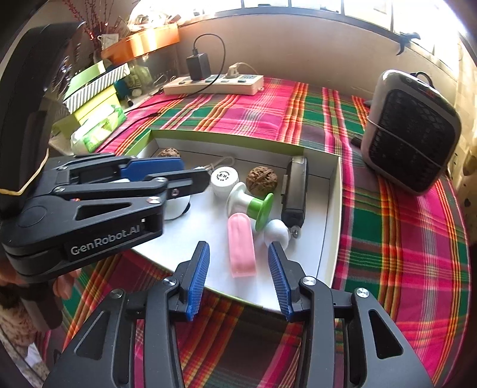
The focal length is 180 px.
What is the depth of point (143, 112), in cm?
35.8
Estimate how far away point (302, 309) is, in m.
0.063
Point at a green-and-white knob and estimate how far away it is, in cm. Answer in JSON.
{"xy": [253, 209], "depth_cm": 14.5}
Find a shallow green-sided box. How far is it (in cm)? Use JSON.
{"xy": [335, 209], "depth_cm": 13.7}
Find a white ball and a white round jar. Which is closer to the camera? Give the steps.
White ball: at (277, 231), depth ≈ 13.1 cm
White round jar: at (224, 177), depth ≈ 17.5 cm
Depths: 13.1 < 17.5
Answer: white ball
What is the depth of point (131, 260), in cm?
15.4
